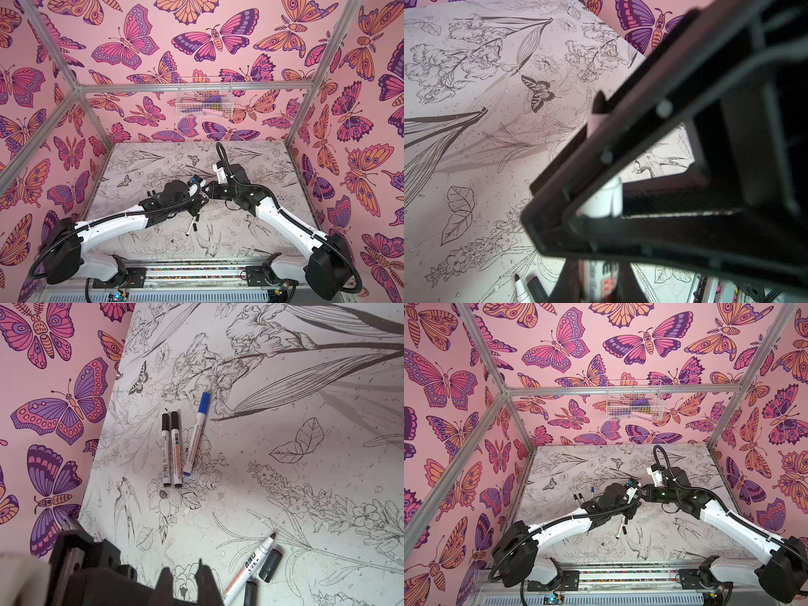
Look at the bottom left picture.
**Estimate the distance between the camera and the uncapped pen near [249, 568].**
26.8 cm

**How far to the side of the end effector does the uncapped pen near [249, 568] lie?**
8.2 cm to the right

